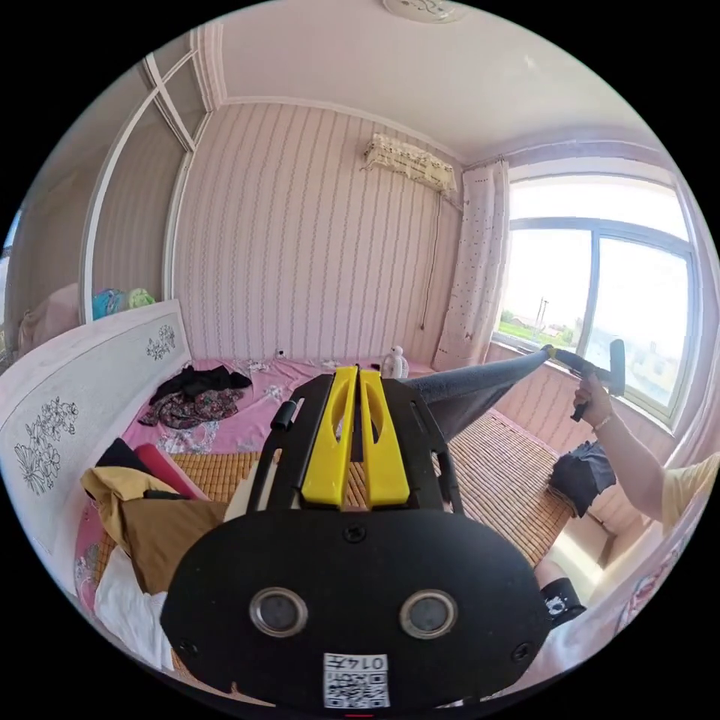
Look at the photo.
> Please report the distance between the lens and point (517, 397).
The z-distance from the camera to point (517, 397) is 1.58 meters.
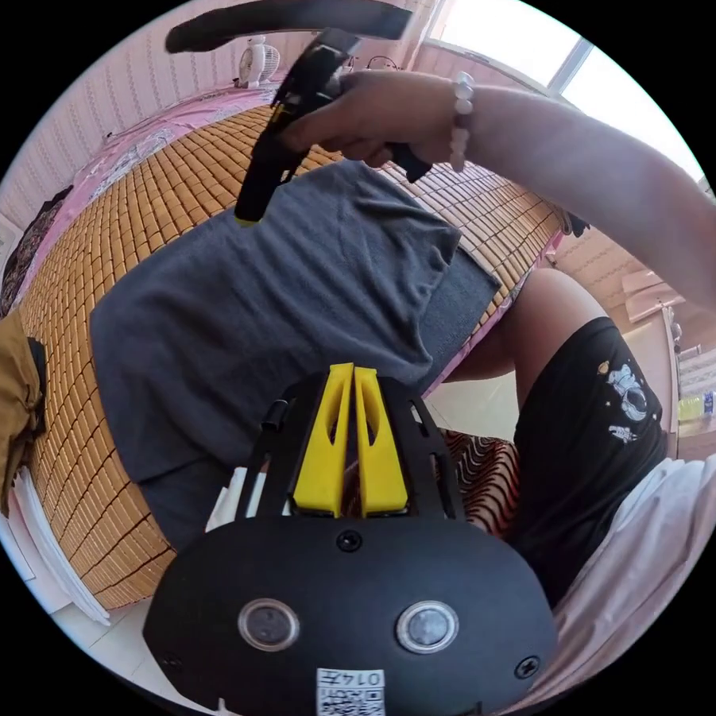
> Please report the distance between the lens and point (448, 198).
The z-distance from the camera to point (448, 198) is 0.30 meters.
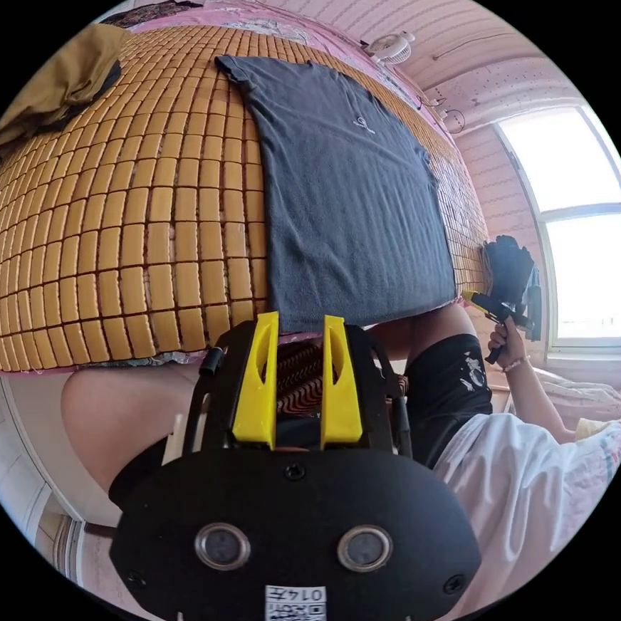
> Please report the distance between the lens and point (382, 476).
The z-distance from the camera to point (382, 476) is 0.04 meters.
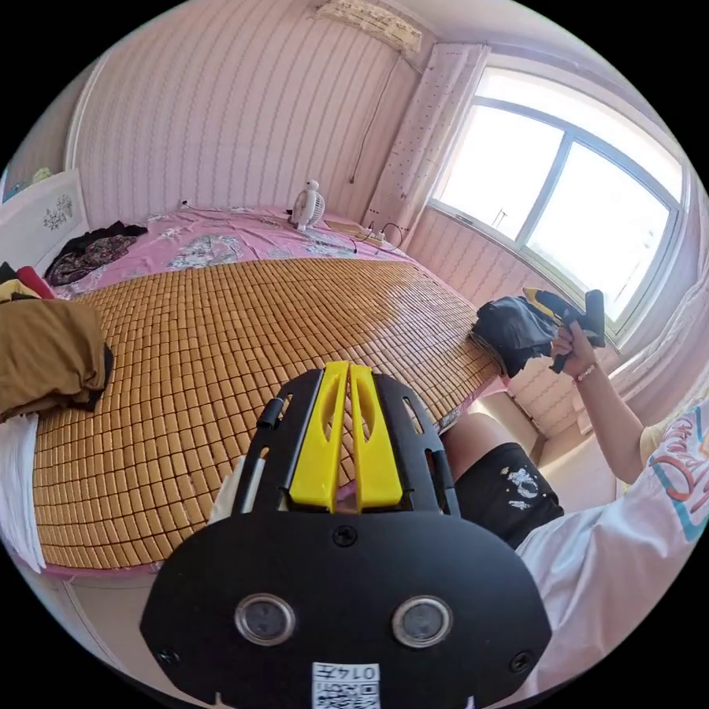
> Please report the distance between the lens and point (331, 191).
The z-distance from the camera to point (331, 191) is 1.76 meters.
